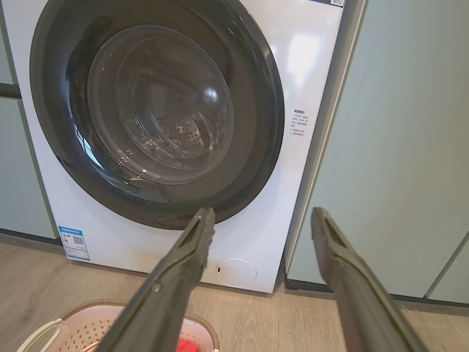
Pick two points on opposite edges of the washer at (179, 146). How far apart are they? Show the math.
Physical size ≈ 61.1 cm
Edge pixels: (33, 146), (309, 146)
Size in pixels = 309 - 33 = 276 px
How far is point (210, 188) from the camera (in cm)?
51.6
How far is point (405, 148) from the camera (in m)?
0.504
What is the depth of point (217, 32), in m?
0.388
